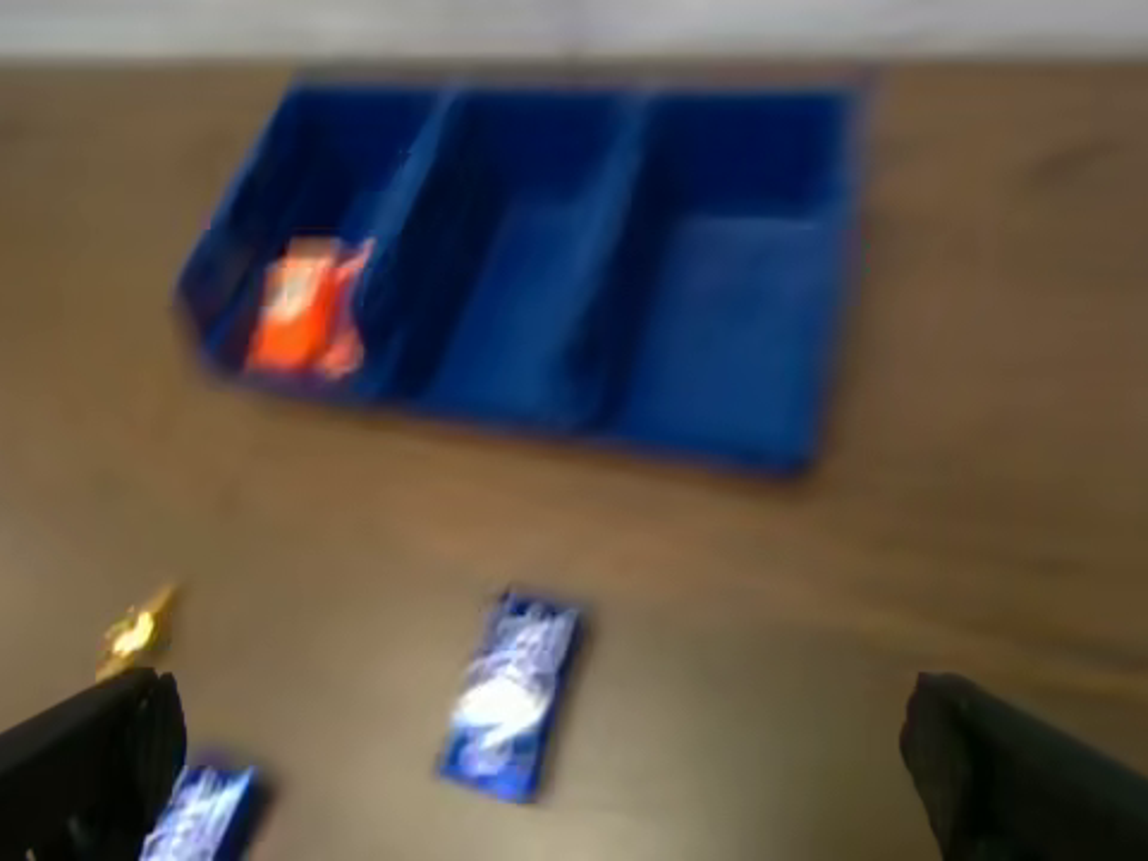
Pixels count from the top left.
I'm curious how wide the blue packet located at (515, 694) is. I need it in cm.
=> The blue packet located at (515, 694): about 4.0 cm.
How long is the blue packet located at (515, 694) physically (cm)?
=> I'd guess 7.8 cm.
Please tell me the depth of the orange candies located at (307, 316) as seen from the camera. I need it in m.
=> Depth: 0.411 m.
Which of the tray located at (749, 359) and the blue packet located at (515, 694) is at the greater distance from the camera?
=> The more distant is the tray.
